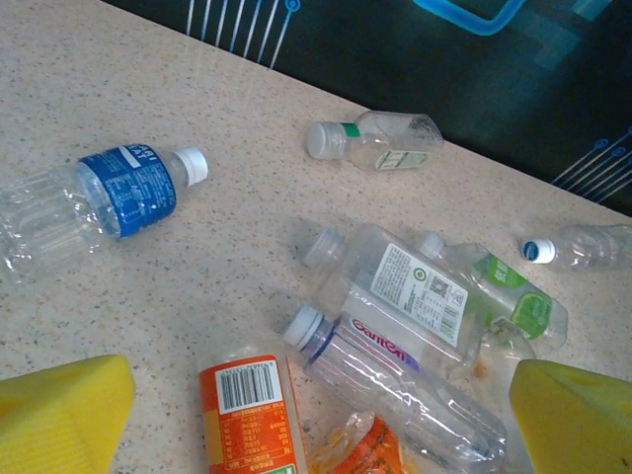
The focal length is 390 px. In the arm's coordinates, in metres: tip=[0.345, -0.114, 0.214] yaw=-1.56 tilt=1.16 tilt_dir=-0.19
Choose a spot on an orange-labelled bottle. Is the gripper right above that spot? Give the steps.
Orange-labelled bottle: pixel (252, 415)
Where the gripper would land: (203, 456)
Gap right in the picture ≈ 0.020 m
Gap up in the picture ≈ 0.020 m
Picture right, in the arm's axes = (cos(yaw), sin(yaw)) = (cos(-1.56), sin(-1.56)) = (0.011, -1.000)
Picture up, in the arm's axes = (-sin(yaw), cos(yaw)) = (1.000, 0.011)
Move = gap right · picture right + gap up · picture up = 0.020 · (0.011, -1.000) + 0.020 · (1.000, 0.011) = (0.020, -0.020) m
Target = tip + move = (0.345, -0.114) + (0.020, -0.020) = (0.365, -0.134) m
Distance to move = √(0.020² + (-0.020)²) = 0.028 m
Lined up (within 0.02 m)? 0.028 ≥ 0.02, so no
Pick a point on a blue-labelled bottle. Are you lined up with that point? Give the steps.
Blue-labelled bottle: pixel (109, 193)
Where the gripper would land: (203, 456)
Gap right in the picture ≈ -0.093 m
Gap up in the picture ≈ 0.146 m
Picture right, in the arm's axes = (cos(yaw), sin(yaw)) = (cos(-1.56), sin(-1.56)) = (0.011, -1.000)
Picture up, in the arm's axes = (-sin(yaw), cos(yaw)) = (1.000, 0.011)
Move = gap right · picture right + gap up · picture up = -0.093 · (0.011, -1.000) + 0.146 · (1.000, 0.011) = (0.145, 0.095) m
Target = tip + move = (0.345, -0.114) + (0.145, 0.095) = (0.490, -0.019) m
Distance to move = √(0.145² + 0.095²) = 0.173 m
Lined up (within 0.02 m)? 0.173 ≥ 0.02, so no
